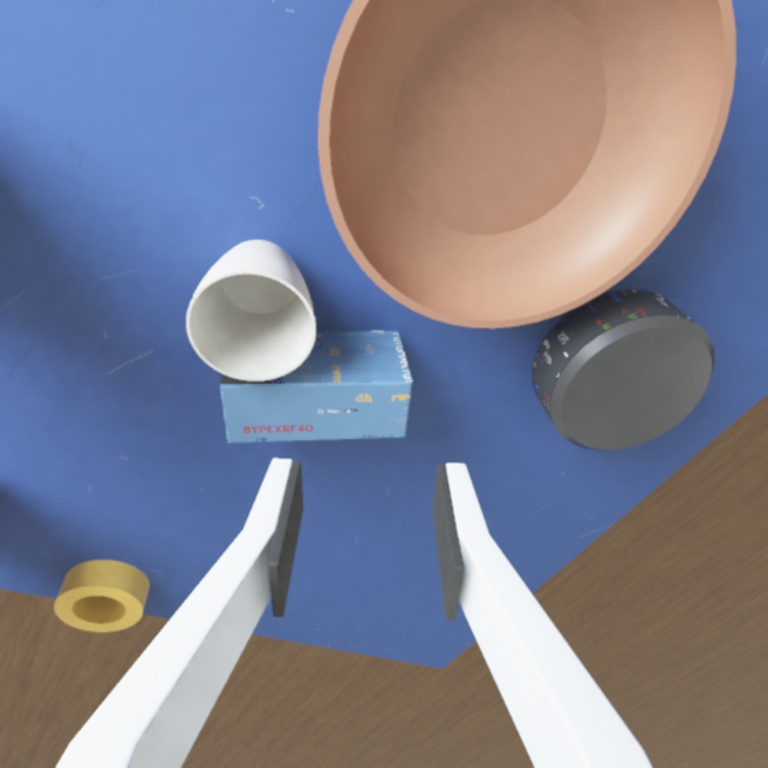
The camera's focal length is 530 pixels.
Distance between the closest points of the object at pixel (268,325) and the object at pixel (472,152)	22 mm
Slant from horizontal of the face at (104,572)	90°
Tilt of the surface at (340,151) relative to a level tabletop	57°
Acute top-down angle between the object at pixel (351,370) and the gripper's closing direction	2°
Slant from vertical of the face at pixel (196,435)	90°
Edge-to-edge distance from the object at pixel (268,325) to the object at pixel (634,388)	124 mm
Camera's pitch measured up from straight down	37°
